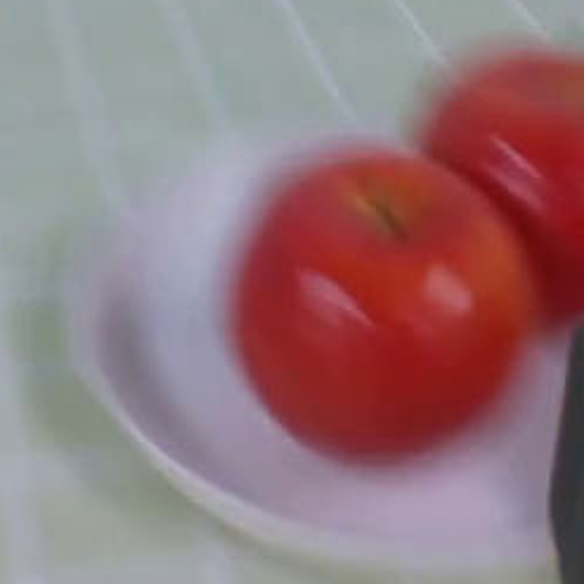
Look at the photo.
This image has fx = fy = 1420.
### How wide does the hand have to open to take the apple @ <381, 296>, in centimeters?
7.4 centimeters

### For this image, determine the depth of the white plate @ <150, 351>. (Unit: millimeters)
436 millimeters

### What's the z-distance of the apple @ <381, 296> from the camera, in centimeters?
34.7 centimeters

